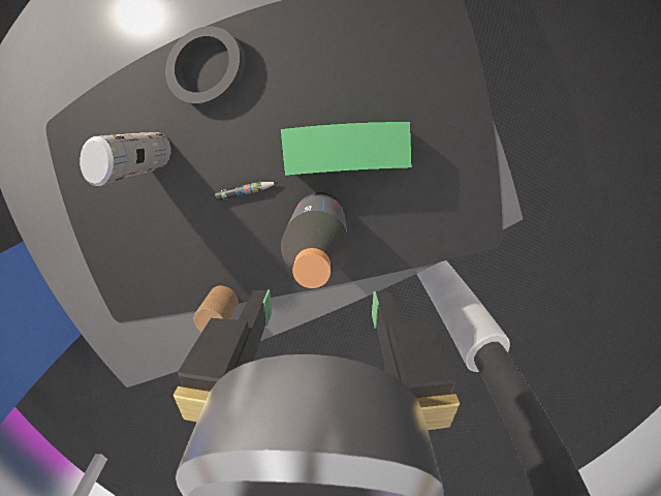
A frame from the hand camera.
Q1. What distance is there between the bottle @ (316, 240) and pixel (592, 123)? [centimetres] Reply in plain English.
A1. approx 139.4 centimetres

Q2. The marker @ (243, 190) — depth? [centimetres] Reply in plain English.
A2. That's 37.1 centimetres.

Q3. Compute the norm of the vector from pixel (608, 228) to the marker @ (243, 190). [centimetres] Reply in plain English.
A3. Around 162.6 centimetres, point to point.

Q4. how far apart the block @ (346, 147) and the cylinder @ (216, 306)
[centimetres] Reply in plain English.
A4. Roughly 26.4 centimetres.

